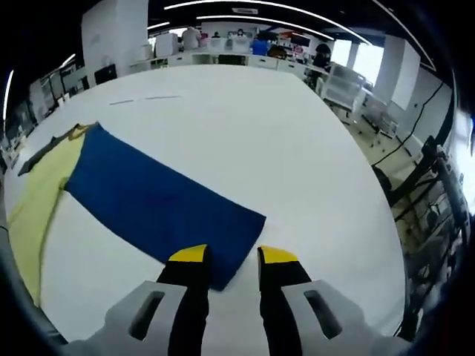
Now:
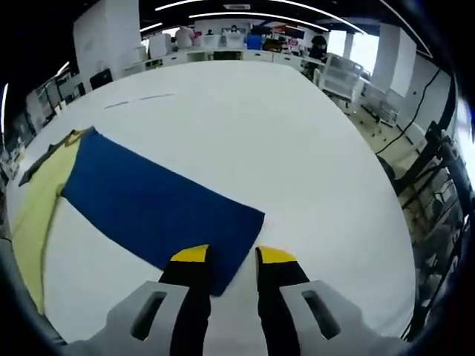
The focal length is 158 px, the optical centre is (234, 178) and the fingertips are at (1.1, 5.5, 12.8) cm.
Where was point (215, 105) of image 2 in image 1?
[219, 110]
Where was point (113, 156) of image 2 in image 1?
[118, 153]
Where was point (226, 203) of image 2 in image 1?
[229, 205]
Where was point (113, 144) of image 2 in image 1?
[117, 141]
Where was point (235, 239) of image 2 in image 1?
[235, 240]
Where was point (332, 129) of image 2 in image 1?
[330, 139]
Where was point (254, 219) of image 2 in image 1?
[255, 222]
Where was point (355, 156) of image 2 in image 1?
[350, 167]
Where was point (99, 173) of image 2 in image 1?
[103, 168]
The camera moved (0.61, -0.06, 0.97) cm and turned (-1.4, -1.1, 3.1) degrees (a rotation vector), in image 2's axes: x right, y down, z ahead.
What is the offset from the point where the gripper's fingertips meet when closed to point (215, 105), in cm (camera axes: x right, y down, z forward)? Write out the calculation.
In image 1: (219, 110)
Lens distortion: small
Without the rotation = (219, 110) rotated by (1.4, 1.1, -3.1) degrees = (218, 106)
Shift in x = 218 - 215 = 3 px, too small to triangulate
Estimated depth ≈ 28.6 cm
Right of the camera ≈ -3.8 cm
Down from the camera ≈ -14.4 cm
Offset = (right, down, depth) - fingertips = (-3.8, -14.4, 28.6) - (1.1, 5.5, 12.8) = (-4.9, -19.9, 15.8) cm
Would the fingertips close on that exact spot? no
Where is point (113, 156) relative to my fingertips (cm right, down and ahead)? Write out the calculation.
In image 1: (118, 153)
Lens distortion: too large to triangulate
Estimated depth ≈ 19.0 cm
Right of the camera ≈ -18.8 cm
Down from the camera ≈ -3.4 cm
Offset = (right, down, depth) - fingertips = (-18.8, -3.4, 19.0) - (1.1, 5.5, 12.8) = (-19.9, -8.9, 6.2) cm
Would the fingertips close on that exact spot? no
